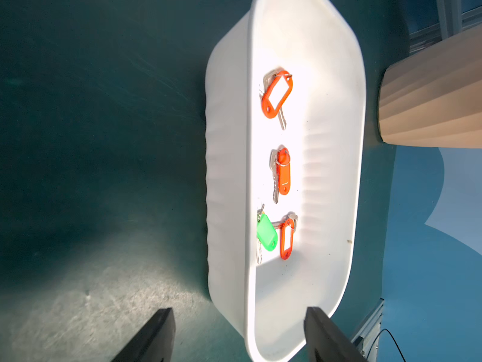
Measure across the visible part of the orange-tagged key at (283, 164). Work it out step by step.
Real size: about 4.7 cm
Edge pixels: (283, 148), (283, 194)
Apparent size = 194 - 148 = 46 px
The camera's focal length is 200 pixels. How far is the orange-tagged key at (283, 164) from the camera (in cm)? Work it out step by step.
Distance = focal length * real size / apparent size = 200 * 4.7 / 46 = 20.4 cm
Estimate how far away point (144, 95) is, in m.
0.128
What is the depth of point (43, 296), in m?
0.107
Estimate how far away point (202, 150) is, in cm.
15.9
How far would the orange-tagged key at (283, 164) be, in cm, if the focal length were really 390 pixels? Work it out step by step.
Distance = focal length * real size / apparent size = 390 * 4.7 / 46 = 39.8 cm
